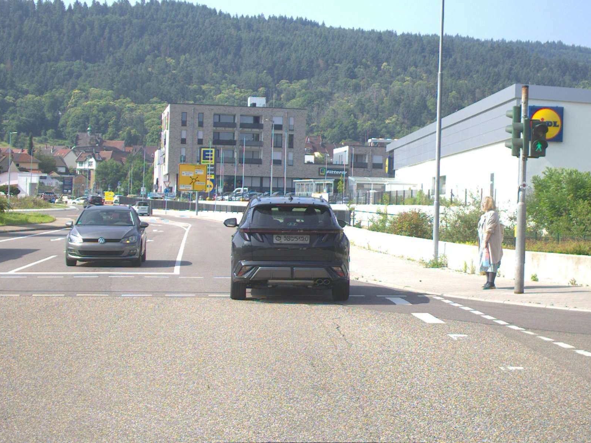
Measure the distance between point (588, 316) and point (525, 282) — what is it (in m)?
6.67

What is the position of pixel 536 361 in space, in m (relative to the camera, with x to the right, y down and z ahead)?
(2.37, 1.37, 12.45)

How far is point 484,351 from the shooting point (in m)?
13.4

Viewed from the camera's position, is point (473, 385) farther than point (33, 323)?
No

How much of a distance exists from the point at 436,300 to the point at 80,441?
13.0 meters

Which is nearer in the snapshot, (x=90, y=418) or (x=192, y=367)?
(x=90, y=418)

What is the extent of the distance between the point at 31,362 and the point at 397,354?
3.69 m

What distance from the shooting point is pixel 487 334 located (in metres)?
15.2

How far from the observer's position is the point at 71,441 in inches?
319

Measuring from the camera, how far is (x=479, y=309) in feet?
61.5

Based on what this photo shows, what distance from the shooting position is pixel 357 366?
1197 centimetres

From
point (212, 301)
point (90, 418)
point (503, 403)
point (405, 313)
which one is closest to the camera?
point (90, 418)

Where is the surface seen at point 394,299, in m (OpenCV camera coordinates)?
(1.60, 1.26, 20.50)

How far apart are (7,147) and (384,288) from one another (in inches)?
2166

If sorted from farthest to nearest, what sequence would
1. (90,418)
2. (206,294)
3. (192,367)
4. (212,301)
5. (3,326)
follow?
(206,294) > (212,301) > (3,326) > (192,367) > (90,418)

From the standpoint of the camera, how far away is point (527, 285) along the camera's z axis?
2127 centimetres

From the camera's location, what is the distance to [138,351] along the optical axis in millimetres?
13083

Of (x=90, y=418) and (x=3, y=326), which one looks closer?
(x=90, y=418)

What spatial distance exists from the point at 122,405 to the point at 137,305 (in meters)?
8.93

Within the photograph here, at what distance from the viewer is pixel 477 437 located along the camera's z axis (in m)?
8.56

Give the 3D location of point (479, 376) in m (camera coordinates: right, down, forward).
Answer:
(1.66, 1.40, 11.45)

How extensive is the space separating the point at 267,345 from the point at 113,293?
7.73 metres

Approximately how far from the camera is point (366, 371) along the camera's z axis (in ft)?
38.4
